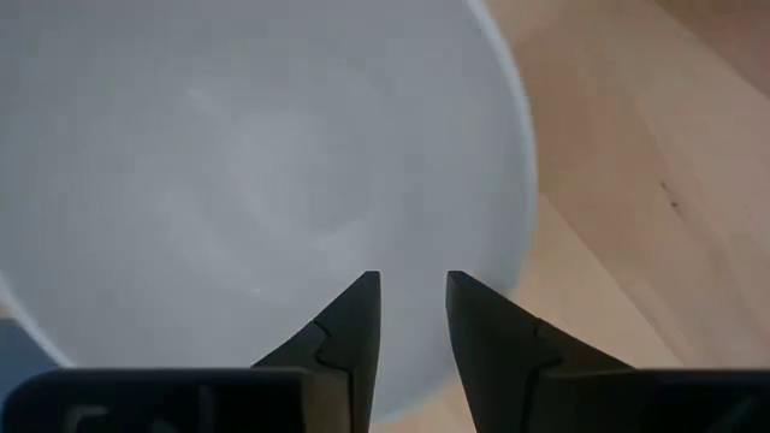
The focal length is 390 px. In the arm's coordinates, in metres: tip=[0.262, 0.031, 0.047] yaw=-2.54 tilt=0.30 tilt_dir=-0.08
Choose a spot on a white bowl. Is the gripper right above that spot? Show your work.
White bowl: pixel (266, 146)
Spot straight below the gripper: (440, 242)
Error right in the image: about -0.075 m
Error up in the image: about 0.038 m
Image right, in the arm's axes = (cos(yaw), sin(yaw)) = (cos(-2.54), sin(-2.54)) = (-0.824, -0.566)
Image up, in the arm's axes = (-sin(yaw), cos(yaw)) = (0.566, -0.824)
Move = error right * image right + error up * image up = -0.075 * (-0.824, -0.566) + 0.038 * (0.566, -0.824) = (0.083, 0.011) m
Goal = tip + move = (0.262, 0.031) + (0.083, 0.011) = (0.345, 0.042) m
Length of the move = sqrt(0.083^2 + 0.011^2) = 0.084 m
Lined up (within 0.02 m)? 0.084 >= 0.02, so no
